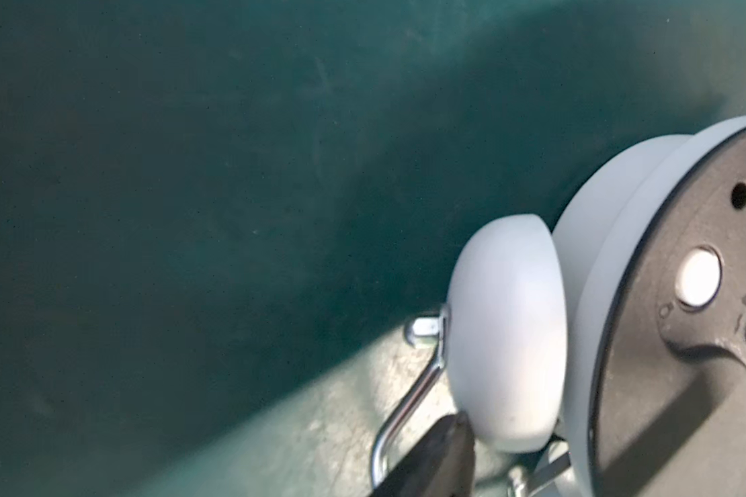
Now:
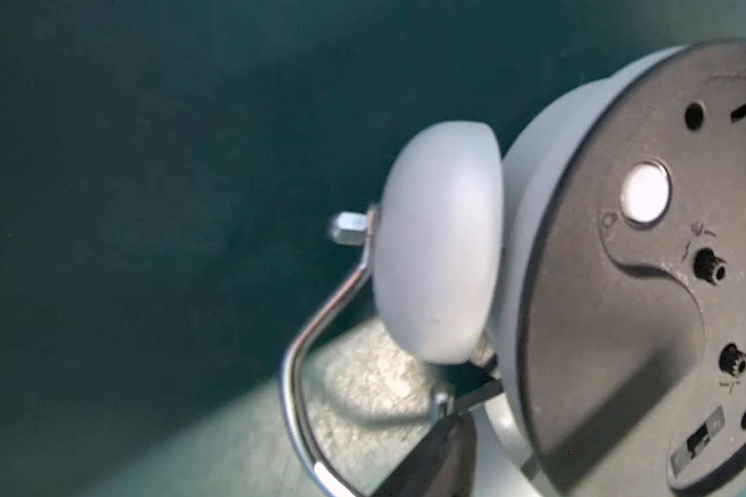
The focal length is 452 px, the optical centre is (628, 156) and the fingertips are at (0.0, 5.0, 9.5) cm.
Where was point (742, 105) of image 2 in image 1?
out of view
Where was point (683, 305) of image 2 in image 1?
[738, 375]
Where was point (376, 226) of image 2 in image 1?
[447, 327]
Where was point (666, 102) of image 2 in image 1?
[715, 191]
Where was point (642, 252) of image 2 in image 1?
[696, 334]
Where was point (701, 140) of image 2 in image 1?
out of view
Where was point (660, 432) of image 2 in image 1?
[720, 495]
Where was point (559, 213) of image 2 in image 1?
[621, 319]
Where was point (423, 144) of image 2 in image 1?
[485, 245]
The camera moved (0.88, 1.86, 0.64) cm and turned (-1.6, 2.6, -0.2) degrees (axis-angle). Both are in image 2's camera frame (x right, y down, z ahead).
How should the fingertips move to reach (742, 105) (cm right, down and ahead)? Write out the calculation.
In image 1: out of view, so can't triangulate
Depth ≈ 11.8 cm
Right of the camera = (x − centre x) × depth / focal length = (742 − 628) × 11.8 / 452 = 3.0 cm
Down from the camera = (y − centre y) × depth / focal length = (105 − 156) × 11.8 / 452 = -1.3 cm
From the fingertips = (right, down, depth) − fingertips = (3.0, -1.3, 11.8) − (0.0, 5.0, 9.5) = (3.0, -6.3, 2.3) cm
Is that point where the fingertips would close? no
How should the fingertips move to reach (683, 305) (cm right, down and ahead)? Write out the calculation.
In image 1: (738, 375)
Lens distortion: small, but non-square pixels can throw off triangulation
Depth ≈ 11.0 cm
Right of the camera ≈ 1.3 cm
Down from the camera ≈ 3.4 cm
From the fingertips = (right, down, depth) − fingertips = (1.3, 3.4, 11.0) − (0.0, 5.0, 9.5) = (1.3, -1.6, 1.5) cm
Is that point where the fingertips would close? no
